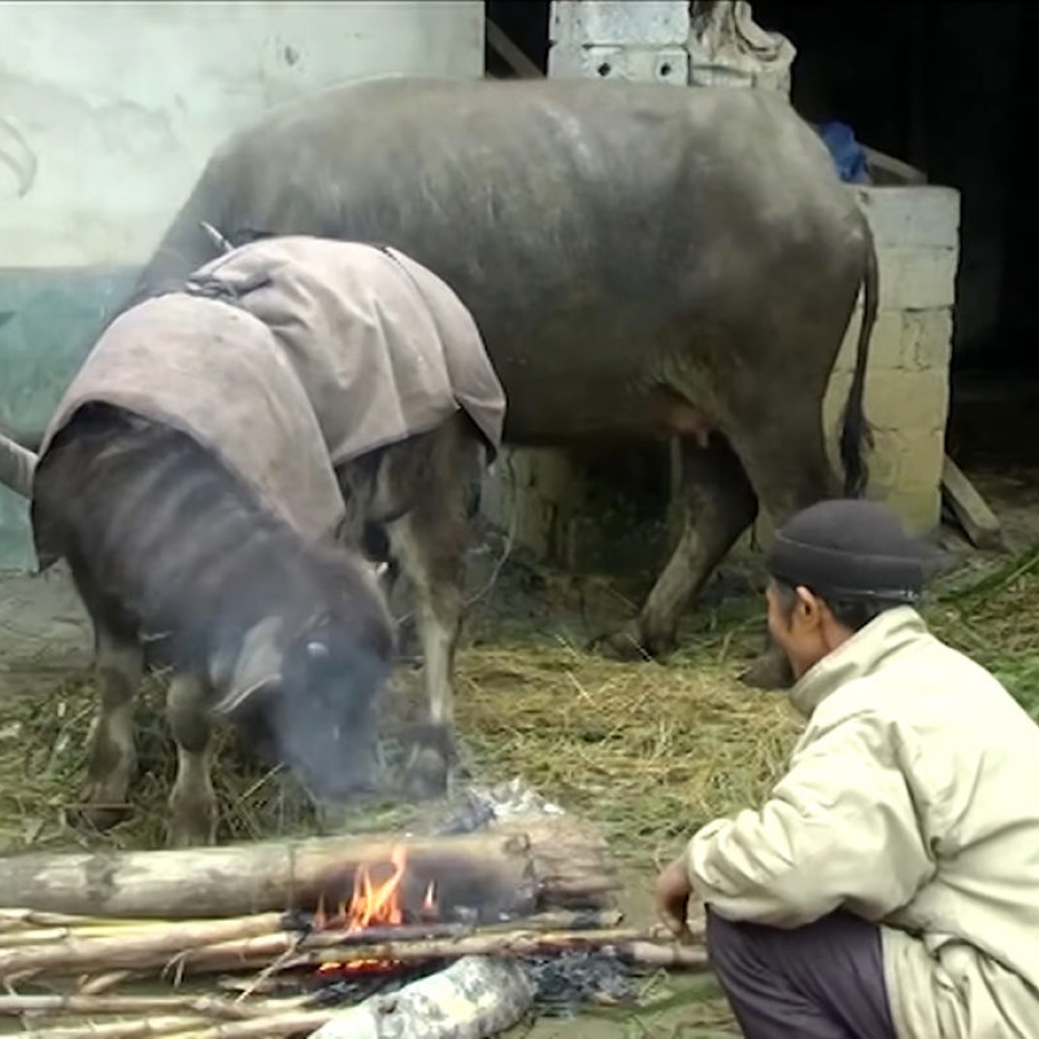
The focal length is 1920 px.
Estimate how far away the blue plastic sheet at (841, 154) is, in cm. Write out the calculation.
Edge pixels: (830, 121), (862, 183)
True size ≈ 27.3 cm
Size in pixels = sqrt((862 - 830)^2 + (183 - 121)^2) = 70 px
Distance from the camera = focal length * true size / size in pixels = 1920 * 27.3 / 70 = 748.8 cm
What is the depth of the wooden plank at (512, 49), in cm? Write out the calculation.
Edge pixels: (485, 21), (539, 78)
True size ≈ 33.0 cm
Size in pixels = sqrt((539 - 485)^2 + (78 - 21)^2) = 79 px
Distance from the camera = focal length * true size / size in pixels = 1920 * 33.0 / 79 = 802.0 cm
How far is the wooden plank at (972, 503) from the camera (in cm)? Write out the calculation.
Edge pixels: (942, 467), (1002, 544)
True size ≈ 39.8 cm
Size in pixels = sqrt((1002 - 942)^2 + (544 - 467)^2) = 98 px
Distance from the camera = focal length * true size / size in pixels = 1920 * 39.8 / 98 = 779.8 cm
